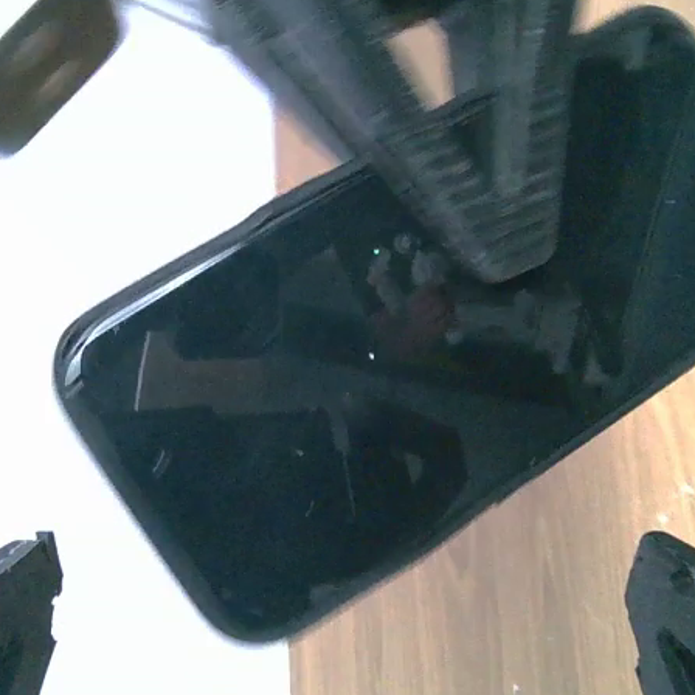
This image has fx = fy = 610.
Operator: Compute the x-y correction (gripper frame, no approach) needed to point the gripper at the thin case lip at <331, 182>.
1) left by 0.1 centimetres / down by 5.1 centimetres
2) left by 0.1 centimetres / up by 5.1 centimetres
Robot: 2
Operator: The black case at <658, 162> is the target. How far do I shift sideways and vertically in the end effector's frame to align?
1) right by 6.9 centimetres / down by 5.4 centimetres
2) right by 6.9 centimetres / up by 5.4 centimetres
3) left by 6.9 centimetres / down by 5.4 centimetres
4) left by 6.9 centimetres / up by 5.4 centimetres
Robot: 2
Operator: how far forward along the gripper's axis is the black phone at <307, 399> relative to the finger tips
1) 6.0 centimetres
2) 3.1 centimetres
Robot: 2
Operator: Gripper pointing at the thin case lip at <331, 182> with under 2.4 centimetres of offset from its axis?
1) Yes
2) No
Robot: 2
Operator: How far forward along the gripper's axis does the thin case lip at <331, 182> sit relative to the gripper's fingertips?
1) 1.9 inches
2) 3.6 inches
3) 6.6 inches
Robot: 1
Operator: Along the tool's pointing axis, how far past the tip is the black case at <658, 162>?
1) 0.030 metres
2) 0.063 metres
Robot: 2
